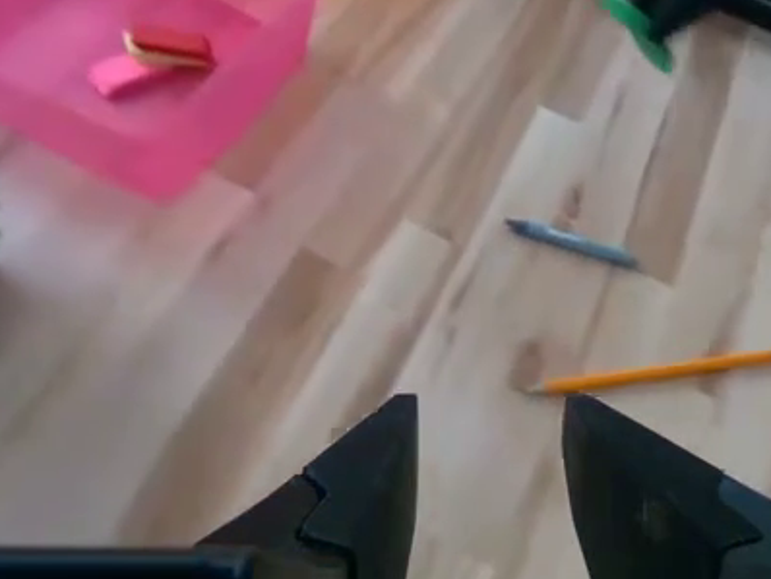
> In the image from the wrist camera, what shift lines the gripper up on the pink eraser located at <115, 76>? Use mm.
left 220; up 64
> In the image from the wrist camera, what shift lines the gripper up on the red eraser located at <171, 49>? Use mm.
left 185; up 80
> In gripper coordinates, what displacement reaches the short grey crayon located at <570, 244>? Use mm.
right 70; down 39; forward 301
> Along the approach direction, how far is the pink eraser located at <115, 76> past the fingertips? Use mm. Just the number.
328
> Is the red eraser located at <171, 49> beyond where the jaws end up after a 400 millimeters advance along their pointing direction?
No.
